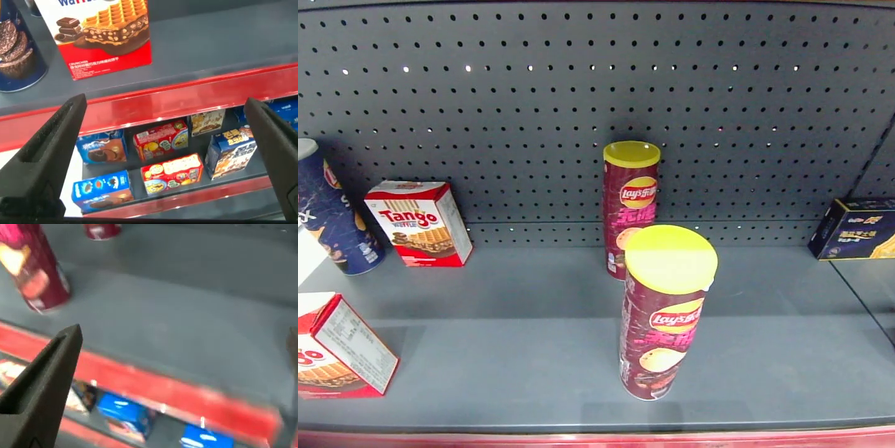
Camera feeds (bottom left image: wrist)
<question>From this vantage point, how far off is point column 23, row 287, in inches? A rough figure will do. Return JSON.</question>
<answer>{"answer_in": 14}</answer>
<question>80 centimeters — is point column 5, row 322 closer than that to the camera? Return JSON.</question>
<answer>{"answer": true}</answer>
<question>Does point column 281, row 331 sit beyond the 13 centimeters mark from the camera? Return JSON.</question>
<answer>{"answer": true}</answer>
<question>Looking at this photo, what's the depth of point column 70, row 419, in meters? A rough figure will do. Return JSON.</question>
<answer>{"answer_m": 0.70}</answer>
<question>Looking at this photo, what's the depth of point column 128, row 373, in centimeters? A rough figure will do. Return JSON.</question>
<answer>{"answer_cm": 31}</answer>
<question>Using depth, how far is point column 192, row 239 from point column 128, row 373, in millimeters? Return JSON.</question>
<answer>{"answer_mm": 262}</answer>
